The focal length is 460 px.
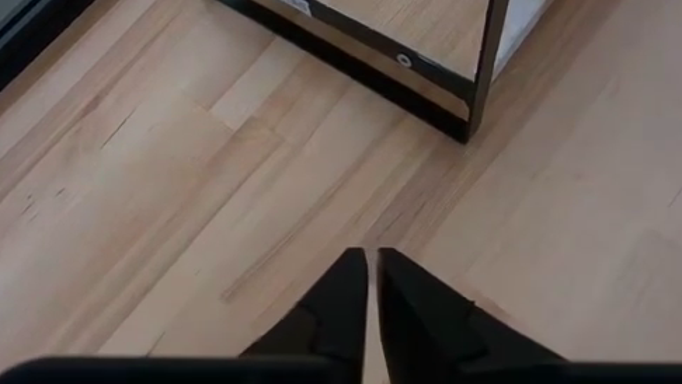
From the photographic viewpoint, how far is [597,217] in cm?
21.0

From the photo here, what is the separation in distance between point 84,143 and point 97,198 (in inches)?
1.55

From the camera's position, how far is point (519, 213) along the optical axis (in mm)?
216

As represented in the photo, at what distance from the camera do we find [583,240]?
0.681 feet

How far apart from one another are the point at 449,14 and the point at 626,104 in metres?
0.102

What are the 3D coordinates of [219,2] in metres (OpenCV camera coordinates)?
(-0.079, -0.124, 0.294)

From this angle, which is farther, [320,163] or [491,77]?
[320,163]

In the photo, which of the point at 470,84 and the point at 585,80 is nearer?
the point at 470,84

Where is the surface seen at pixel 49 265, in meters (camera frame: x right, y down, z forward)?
(-0.161, 0.041, 0.246)

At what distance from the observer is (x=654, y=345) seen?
189 mm

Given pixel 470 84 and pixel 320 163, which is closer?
pixel 470 84

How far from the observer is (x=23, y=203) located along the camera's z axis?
0.263 meters

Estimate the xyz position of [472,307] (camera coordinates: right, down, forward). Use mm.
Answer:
(21, 19, 74)

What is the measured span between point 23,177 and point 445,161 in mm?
249

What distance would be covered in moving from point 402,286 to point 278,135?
18.1cm

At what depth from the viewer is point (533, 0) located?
0.659ft

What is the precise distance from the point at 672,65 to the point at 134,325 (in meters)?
0.302

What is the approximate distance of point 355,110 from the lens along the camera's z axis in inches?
9.80

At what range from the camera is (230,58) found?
0.275m

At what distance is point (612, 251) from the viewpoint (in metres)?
0.204

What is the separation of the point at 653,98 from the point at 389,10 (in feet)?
0.451

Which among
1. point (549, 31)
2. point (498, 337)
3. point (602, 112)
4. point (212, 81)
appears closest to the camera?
point (498, 337)

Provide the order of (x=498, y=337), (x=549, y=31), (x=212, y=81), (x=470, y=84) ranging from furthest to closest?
(x=212, y=81)
(x=549, y=31)
(x=470, y=84)
(x=498, y=337)
